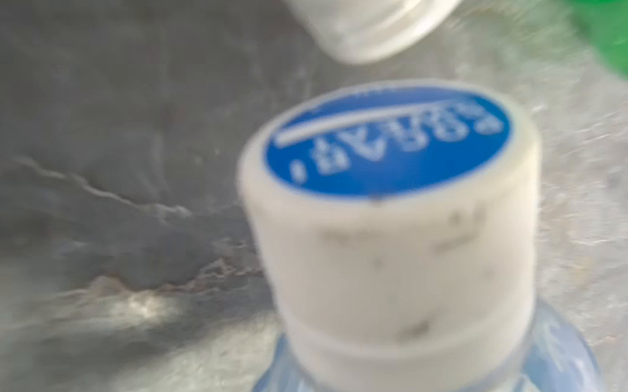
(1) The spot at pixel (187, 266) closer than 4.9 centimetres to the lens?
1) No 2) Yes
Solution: 1
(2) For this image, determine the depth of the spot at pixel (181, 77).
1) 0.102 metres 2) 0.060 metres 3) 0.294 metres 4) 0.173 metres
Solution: 1
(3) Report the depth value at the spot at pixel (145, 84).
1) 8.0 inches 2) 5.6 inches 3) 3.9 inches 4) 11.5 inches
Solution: 3
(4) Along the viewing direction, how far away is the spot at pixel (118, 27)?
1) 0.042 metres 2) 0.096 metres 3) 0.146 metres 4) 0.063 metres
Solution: 2
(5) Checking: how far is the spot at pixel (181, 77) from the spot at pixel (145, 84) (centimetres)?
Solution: 0.7 centimetres
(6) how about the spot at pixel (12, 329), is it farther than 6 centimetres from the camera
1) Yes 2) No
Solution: 1
